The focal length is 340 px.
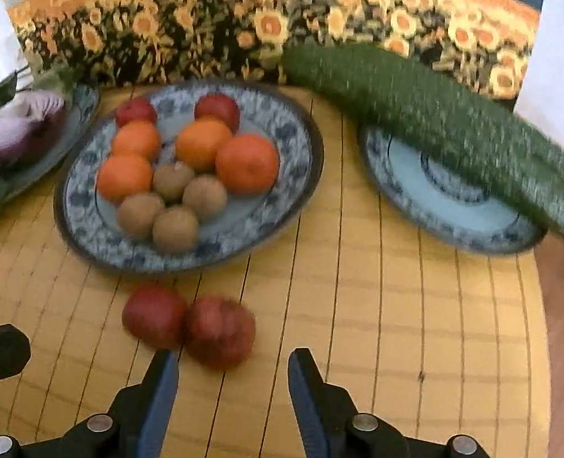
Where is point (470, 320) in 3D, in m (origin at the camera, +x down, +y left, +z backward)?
(0.045, -0.103, -0.160)

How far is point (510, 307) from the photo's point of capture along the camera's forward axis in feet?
0.54

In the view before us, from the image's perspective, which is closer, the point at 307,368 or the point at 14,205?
the point at 307,368

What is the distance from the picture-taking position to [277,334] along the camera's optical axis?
159 millimetres

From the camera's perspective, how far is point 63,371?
144mm

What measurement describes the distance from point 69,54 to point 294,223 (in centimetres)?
29.5

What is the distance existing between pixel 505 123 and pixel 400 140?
7.4 centimetres

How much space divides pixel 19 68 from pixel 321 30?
366mm

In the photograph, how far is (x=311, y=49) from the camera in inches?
8.32

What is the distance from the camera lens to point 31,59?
0.893ft

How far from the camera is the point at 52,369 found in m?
0.14

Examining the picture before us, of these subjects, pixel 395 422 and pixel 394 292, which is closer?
pixel 395 422

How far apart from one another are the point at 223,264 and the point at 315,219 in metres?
0.06

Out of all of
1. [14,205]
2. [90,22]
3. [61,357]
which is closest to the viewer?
[61,357]

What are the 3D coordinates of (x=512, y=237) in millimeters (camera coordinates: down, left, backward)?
(1, -145, -179)

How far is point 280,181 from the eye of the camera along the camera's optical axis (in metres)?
0.20

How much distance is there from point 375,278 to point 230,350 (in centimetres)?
8.6

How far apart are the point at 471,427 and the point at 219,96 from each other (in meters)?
0.24

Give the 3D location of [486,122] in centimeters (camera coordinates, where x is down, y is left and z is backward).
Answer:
(-6.7, -12.5, -17.4)

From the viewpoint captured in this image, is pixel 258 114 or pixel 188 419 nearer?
pixel 188 419

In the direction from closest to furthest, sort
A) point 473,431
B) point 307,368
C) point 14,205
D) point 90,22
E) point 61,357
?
point 307,368
point 473,431
point 61,357
point 14,205
point 90,22

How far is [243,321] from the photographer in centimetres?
13.9

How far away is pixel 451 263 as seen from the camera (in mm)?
179
